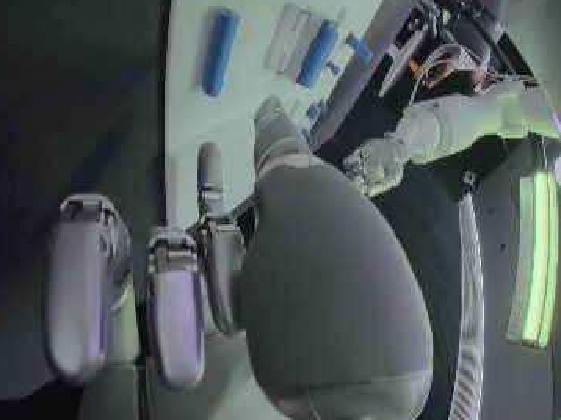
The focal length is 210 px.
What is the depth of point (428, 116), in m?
0.351
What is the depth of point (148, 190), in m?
0.188
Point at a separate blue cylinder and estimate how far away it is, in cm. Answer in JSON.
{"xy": [226, 22], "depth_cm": 10.8}
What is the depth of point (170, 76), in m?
0.122
